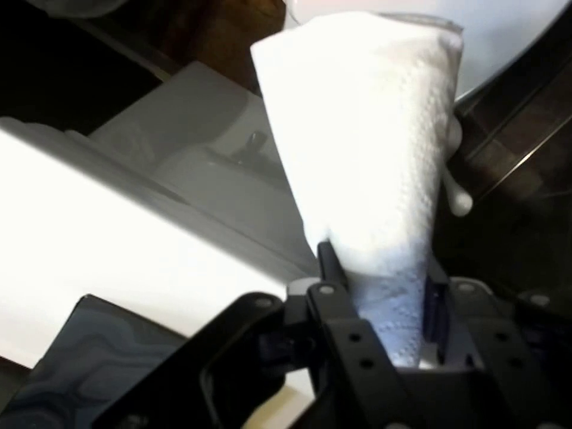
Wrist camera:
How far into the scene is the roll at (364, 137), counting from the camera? ~0.143 m
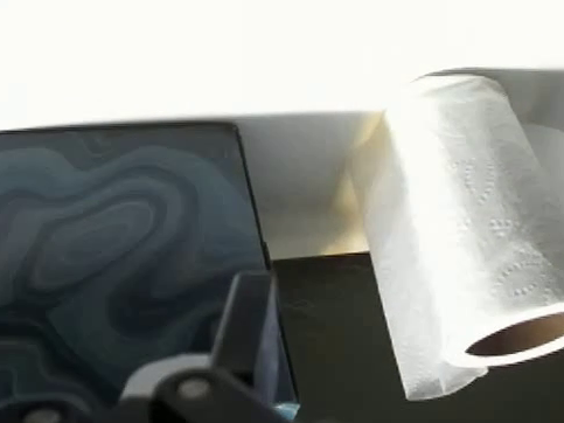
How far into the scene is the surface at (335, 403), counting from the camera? ~0.442 m
